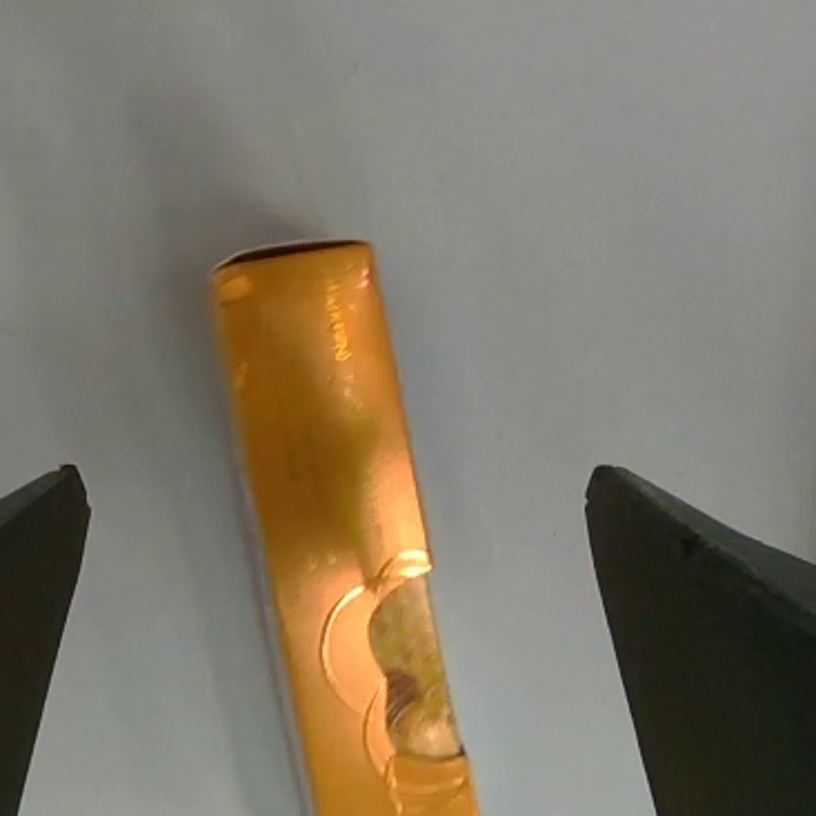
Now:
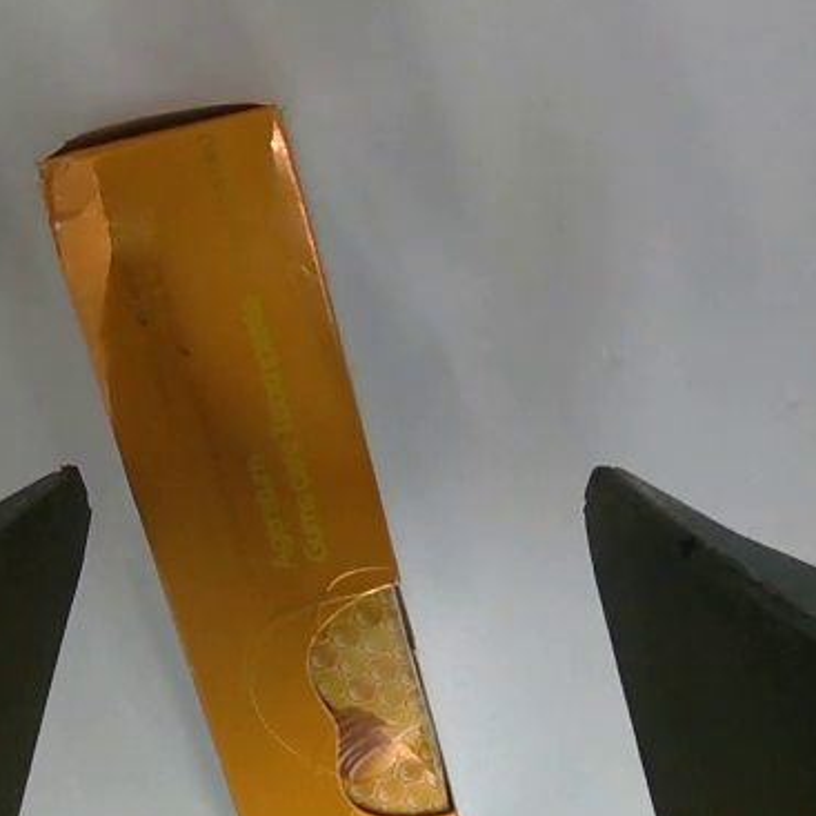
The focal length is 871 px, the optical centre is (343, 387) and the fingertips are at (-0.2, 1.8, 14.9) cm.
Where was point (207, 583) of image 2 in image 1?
[299, 570]
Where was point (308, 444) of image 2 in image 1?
[374, 462]
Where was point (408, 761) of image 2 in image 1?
[434, 713]
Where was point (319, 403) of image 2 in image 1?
[383, 433]
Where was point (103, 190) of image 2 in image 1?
[256, 287]
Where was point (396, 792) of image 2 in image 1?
[425, 739]
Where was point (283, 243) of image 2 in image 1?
[368, 330]
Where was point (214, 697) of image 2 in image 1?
[295, 663]
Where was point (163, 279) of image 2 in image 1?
[287, 346]
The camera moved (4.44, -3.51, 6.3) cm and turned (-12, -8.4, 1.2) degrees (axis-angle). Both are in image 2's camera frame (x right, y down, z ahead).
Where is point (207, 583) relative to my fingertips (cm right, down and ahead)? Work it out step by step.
In image 1: (299, 570)
Lens distortion: small
Without the rotation = (299, 570) rotated by (12, 8.4, -1.2) degrees = (429, 384)
Disparity in x = 429 - 207 = 222 px
Pixels from centre = 429 - 343 = 86 px
Depth = (focal length · move right - pixels from centre · move ahead) / disparity = (871 · 4.44 - 86 · 6.3) / 222 = (3867.24 - 541.8) / 222 = 3325.44 / 222 = 15.0 cm
Right of the camera = (x - centre x) · depth / focal length = (207 - 343) · 15.0 / 871 = -2.3 cm
Down from the camera = (y - centre y) · depth / focal length = (583 - 387) · 15.0 / 871 = 3.4 cm
From the fingertips = (right, down, depth) - fingertips = (-2.3, 3.4, 15.0) - (-0.2, 1.8, 14.9) = (-2.1, 1.6, 0.1) cm
Is that point where the fingertips would close? maybe
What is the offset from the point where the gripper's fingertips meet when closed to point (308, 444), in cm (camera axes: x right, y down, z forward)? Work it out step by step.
In image 1: (374, 462)
Lens distortion: small
Without the rotation = (374, 462) rotated by (12, 8.4, -1.2) degrees = (504, 276)
Disparity in x = 504 - 308 = 196 px
Pixels from centre = 504 - 343 = 161 px
Depth = (focal length · move right - pixels from centre · move ahead) / disparity = (871 · 4.44 - 161 · 6.3) / 196 = (3867.24 - 1014.3) / 196 = 2852.94 / 196 = 14.6 cm
Right of the camera = (x - centre x) · depth / focal length = (308 - 343) · 14.6 / 871 = -0.6 cm
Down from the camera = (y - centre y) · depth / focal length = (444 - 387) · 14.6 / 871 = 1.0 cm
From the fingertips = (right, down, depth) - fingertips = (-0.6, 1.0, 14.6) - (-0.2, 1.8, 14.9) = (-0.4, -0.8, -0.3) cm
Is that point where the fingertips would close? yes
